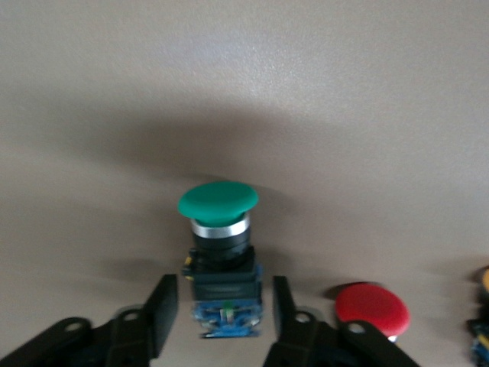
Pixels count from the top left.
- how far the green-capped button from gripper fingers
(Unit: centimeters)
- About 5.5 cm.
